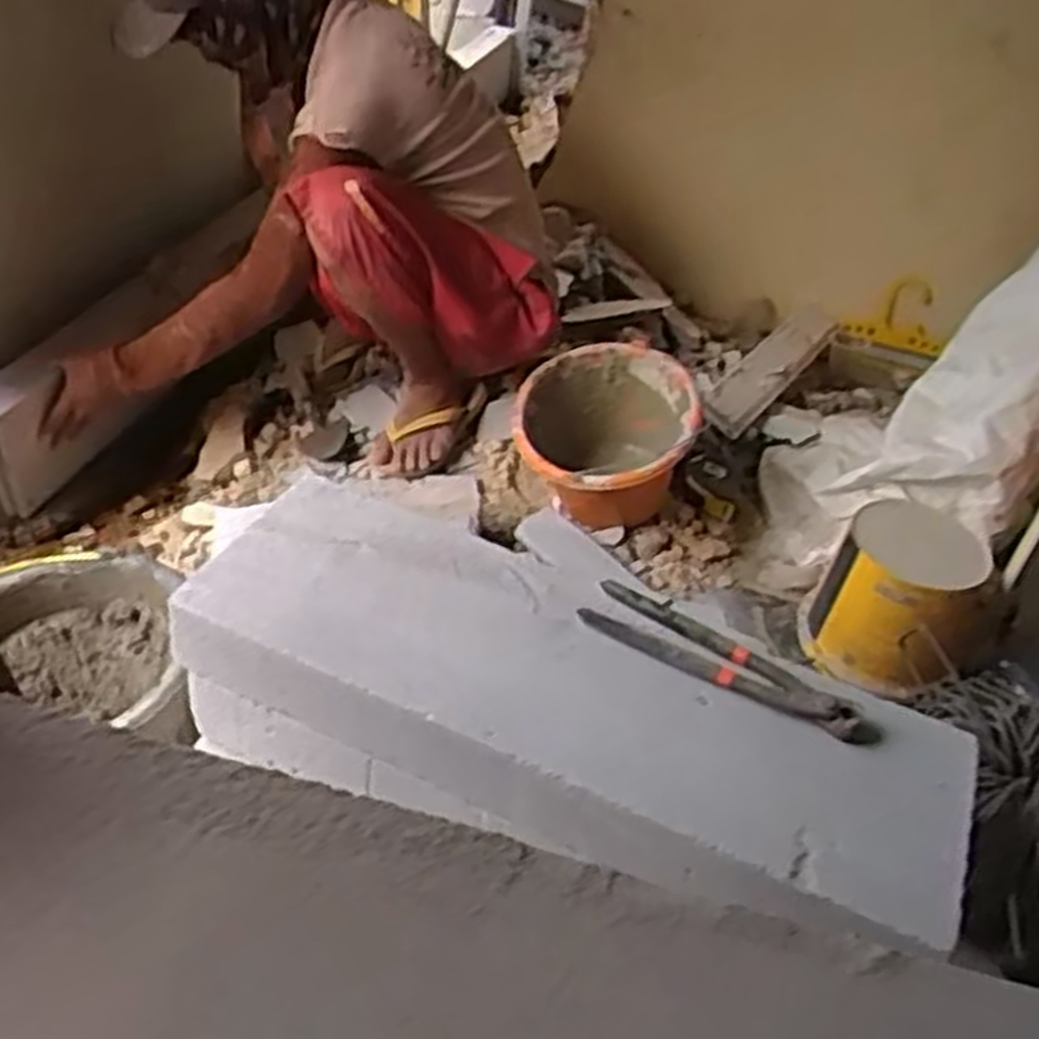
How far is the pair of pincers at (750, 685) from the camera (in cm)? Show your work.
Opposite edges: (585, 609), (868, 744)
Real size: about 24.3 cm
Size in pixels = sqrt((868 - 585)^2 + (744 - 609)^2) = 314 px
Focal length: about 1070 px
Depth = focal length * real size / size in pixels = 1070 * 24.3 / 314 = 82.8 cm
